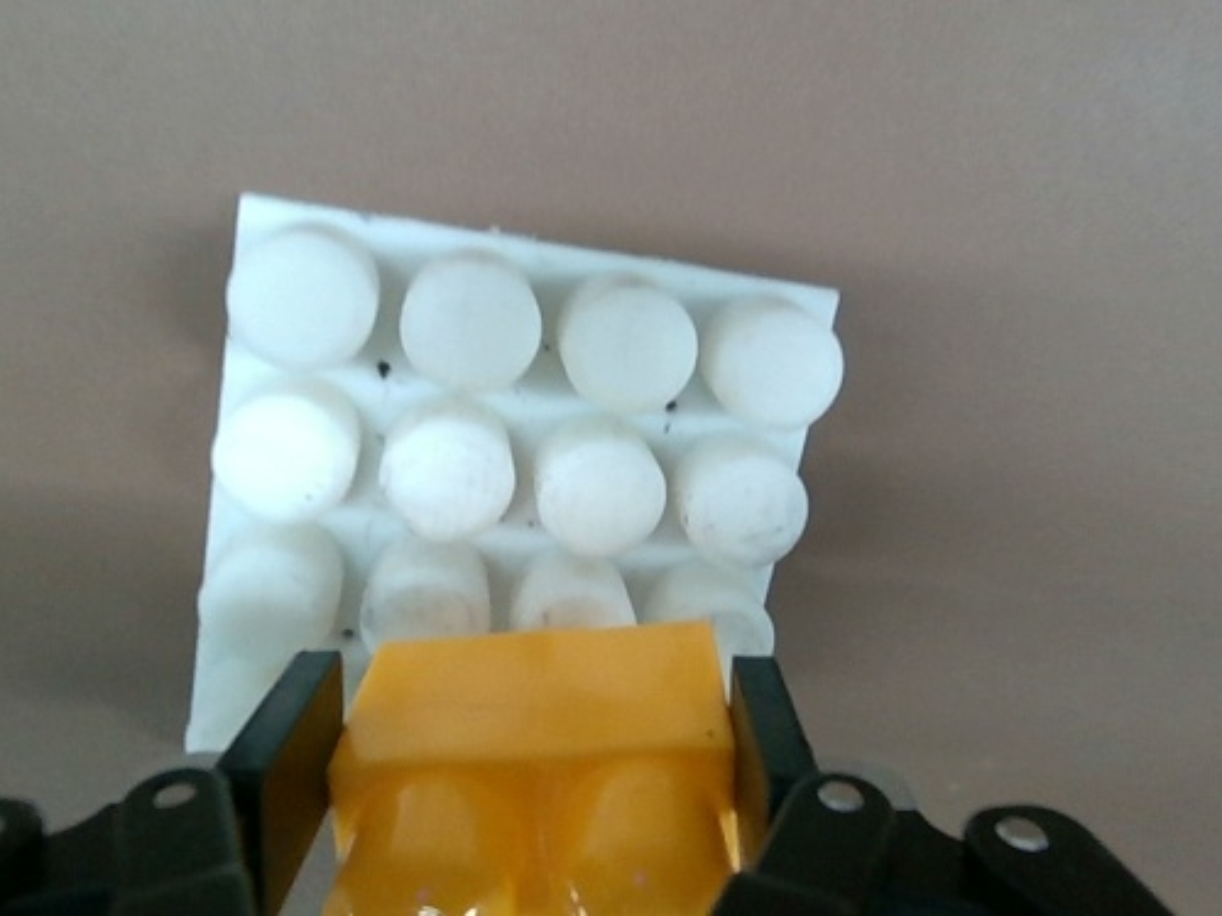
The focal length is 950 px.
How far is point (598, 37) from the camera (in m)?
0.194
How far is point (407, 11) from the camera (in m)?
0.187
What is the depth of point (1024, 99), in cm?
21.0
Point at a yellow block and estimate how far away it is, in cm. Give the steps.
Pixel: (535, 745)
Edges: (329, 769), (735, 769)
Span in the image = 735 - 329 = 406 px
True span ~ 6.0 cm
Depth = focal length * true span / span in the image = 950 * 6.0 / 406 = 14.0 cm
